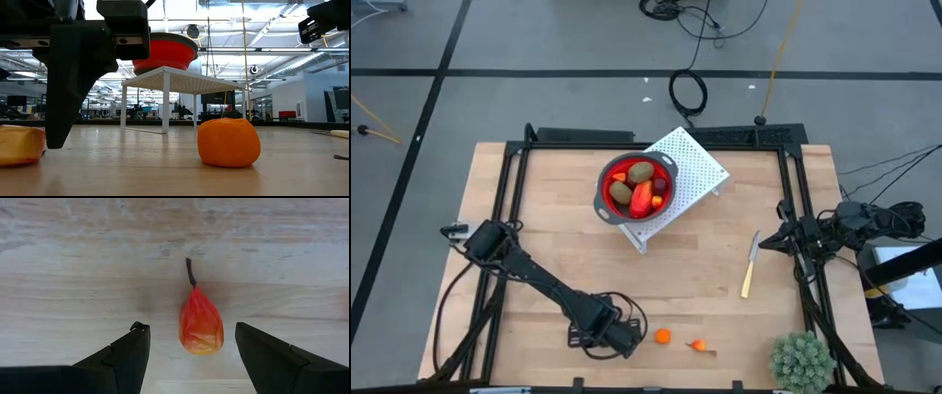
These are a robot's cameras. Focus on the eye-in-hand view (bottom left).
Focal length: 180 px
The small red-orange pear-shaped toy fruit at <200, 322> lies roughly 0.8 inches from the fingertips.
